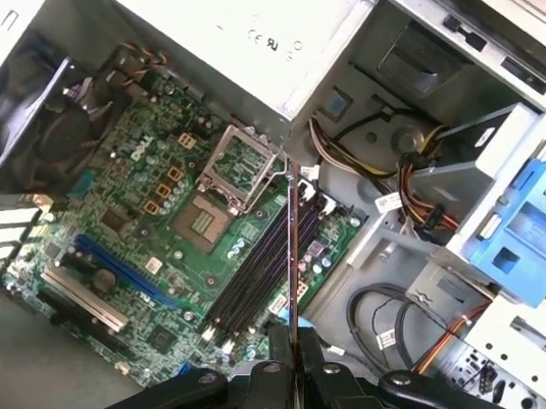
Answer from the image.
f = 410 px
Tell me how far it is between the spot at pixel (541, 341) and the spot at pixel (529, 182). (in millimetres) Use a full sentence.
The spot at pixel (541, 341) and the spot at pixel (529, 182) sit about 86 millimetres from each other.
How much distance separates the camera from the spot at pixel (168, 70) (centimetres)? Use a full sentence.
The spot at pixel (168, 70) is at a depth of 36.1 centimetres.
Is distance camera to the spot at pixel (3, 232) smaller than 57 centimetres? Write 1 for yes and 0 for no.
1
